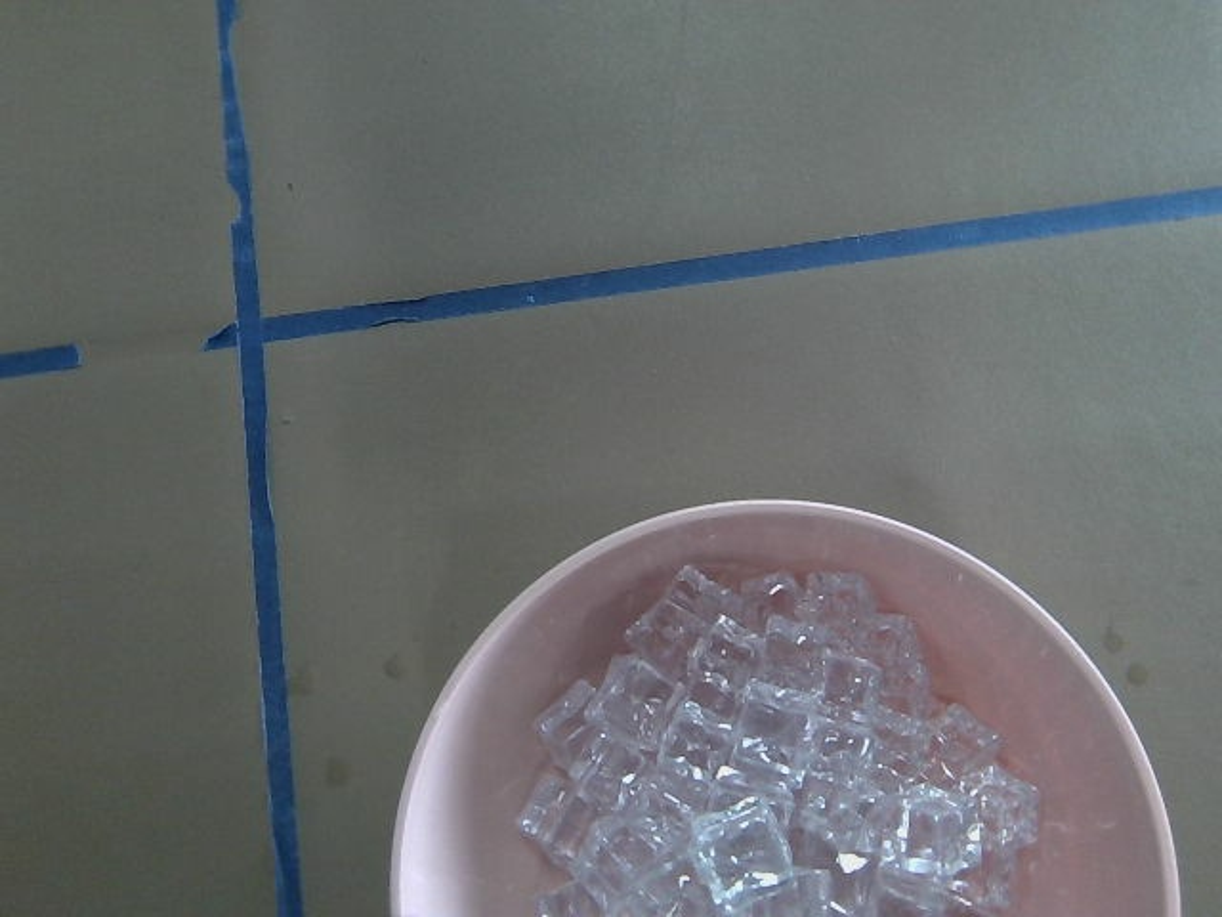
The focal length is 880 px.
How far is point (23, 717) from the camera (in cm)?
34.9
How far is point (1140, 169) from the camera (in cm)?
33.7
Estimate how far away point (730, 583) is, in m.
0.29
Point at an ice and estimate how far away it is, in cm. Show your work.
Position in the image: (739, 851)
Edge pixels: (697, 870), (782, 831)
Apparent size = √((782 − 697)² + (870 − 831)²) = 94 px
Real size ≈ 3.0 cm
Distance from the camera = focal length × real size / apparent size = 880 × 3.0 / 94 = 28.1 cm
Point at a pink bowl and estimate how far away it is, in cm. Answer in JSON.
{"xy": [1100, 860], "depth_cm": 24.5}
